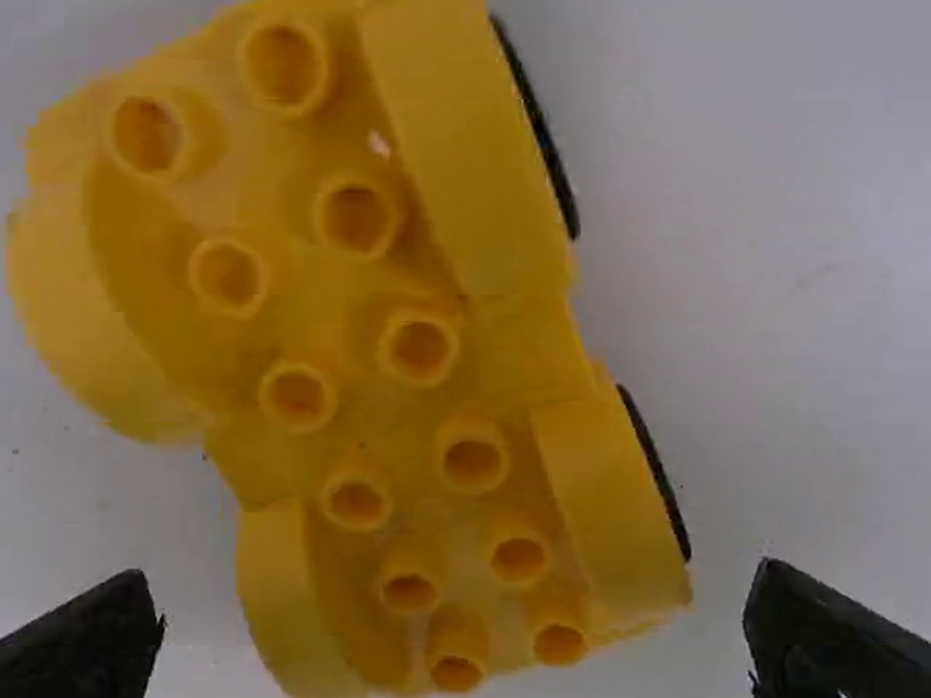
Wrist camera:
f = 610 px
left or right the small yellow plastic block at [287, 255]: Left.
